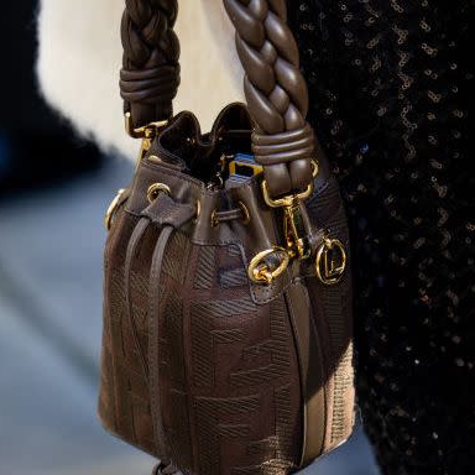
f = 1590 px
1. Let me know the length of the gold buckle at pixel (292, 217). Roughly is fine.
5 centimeters
